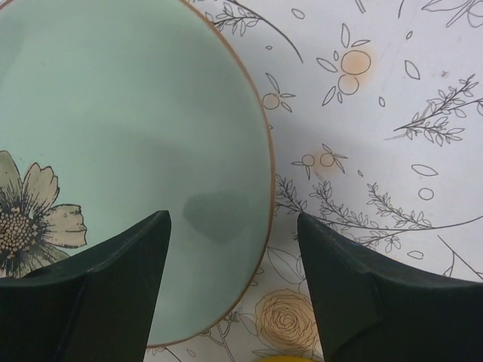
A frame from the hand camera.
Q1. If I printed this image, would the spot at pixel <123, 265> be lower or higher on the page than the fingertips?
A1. Lower.

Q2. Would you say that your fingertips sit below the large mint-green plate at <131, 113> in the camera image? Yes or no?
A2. Yes.

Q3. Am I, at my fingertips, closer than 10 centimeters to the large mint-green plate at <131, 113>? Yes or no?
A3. Yes.

